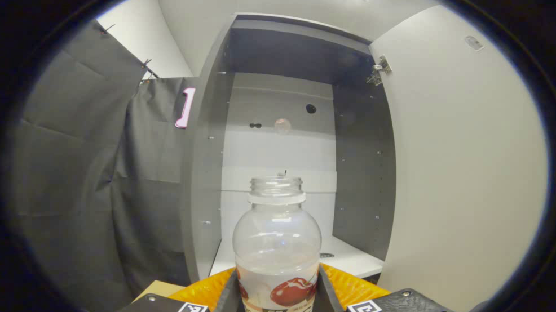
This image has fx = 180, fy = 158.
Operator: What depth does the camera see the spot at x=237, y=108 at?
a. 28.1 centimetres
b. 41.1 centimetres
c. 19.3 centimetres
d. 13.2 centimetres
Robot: b. 41.1 centimetres
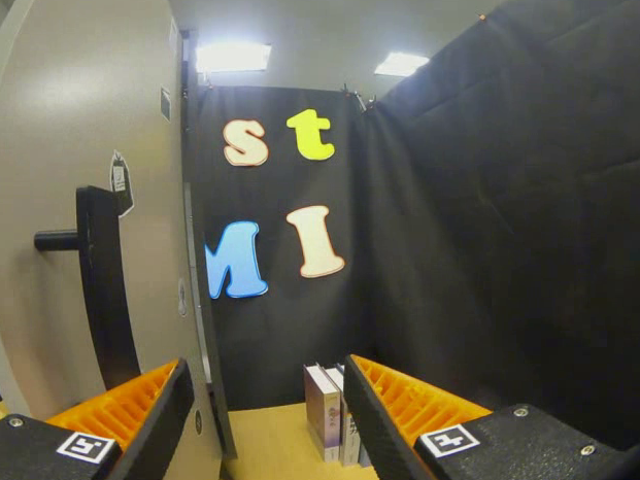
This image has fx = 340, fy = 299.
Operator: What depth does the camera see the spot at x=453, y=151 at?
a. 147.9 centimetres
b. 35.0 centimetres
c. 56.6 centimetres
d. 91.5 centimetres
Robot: d. 91.5 centimetres
